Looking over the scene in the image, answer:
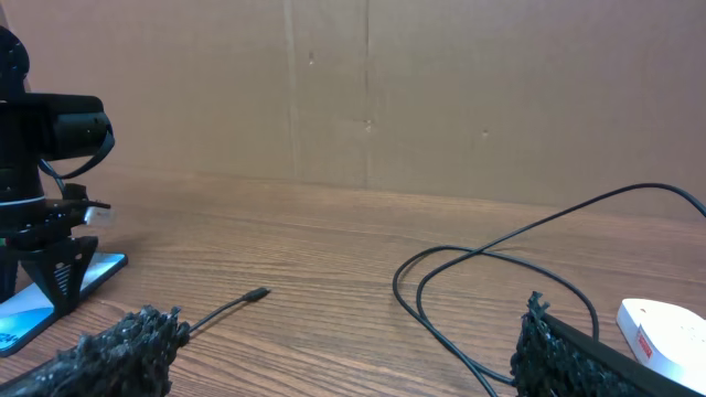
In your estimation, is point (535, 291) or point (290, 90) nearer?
point (535, 291)

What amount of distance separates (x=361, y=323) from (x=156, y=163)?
66.5 centimetres

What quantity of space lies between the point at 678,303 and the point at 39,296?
26.95 inches

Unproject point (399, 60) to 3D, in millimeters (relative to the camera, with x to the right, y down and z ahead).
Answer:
(80, -218, 570)

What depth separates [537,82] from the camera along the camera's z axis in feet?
1.719

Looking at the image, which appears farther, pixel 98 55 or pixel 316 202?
pixel 98 55

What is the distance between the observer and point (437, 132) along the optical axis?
23.38 inches

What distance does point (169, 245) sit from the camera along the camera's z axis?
50.2 centimetres

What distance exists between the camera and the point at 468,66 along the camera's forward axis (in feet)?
1.786

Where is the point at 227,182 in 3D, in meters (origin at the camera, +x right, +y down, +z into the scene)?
(-0.244, -0.029, 0.715)

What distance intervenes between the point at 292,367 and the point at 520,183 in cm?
46.1

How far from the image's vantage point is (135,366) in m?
0.078

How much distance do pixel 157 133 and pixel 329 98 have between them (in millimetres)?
409

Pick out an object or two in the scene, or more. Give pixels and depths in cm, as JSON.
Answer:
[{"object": "cardboard wall", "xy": [364, 89], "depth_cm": 60.4}, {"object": "phone", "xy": [32, 298], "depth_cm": 39.1}]

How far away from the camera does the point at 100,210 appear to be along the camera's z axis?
427 millimetres

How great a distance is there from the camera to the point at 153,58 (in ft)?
2.313

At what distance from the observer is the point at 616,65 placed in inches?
19.23

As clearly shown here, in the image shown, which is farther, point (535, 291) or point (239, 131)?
point (239, 131)
